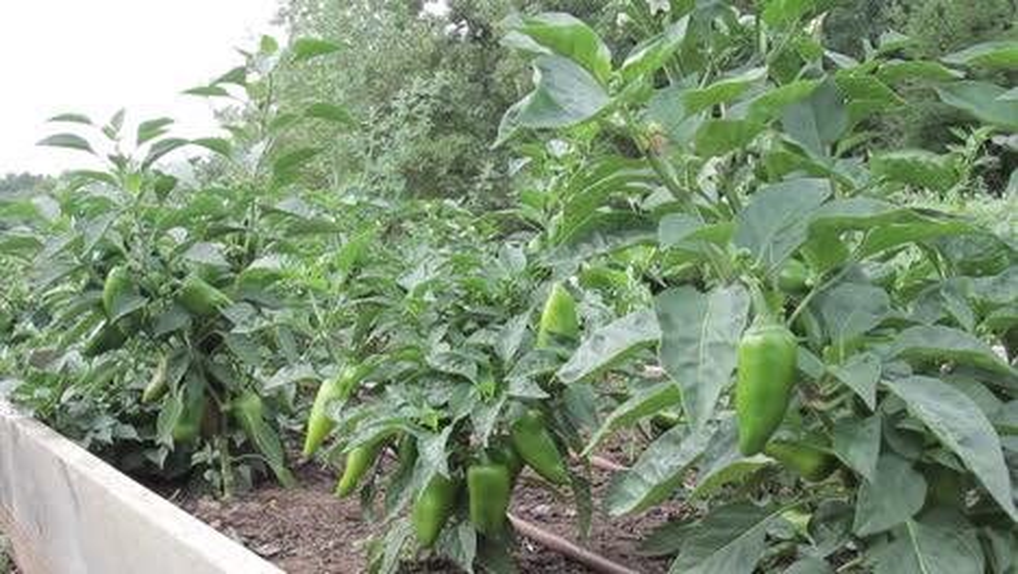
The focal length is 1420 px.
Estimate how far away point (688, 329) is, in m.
1.158
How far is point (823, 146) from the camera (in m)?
1.297
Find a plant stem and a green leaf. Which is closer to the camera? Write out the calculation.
Plant stem: pixel (227, 464), depth ~ 237.2 cm
Green leaf: pixel (701, 342), depth ~ 114.7 cm
Compare the depths: 114.7 < 237.2
Closer to the camera: green leaf
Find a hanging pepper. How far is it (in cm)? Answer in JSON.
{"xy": [764, 377], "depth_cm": 113.3}
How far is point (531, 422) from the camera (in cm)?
167.0
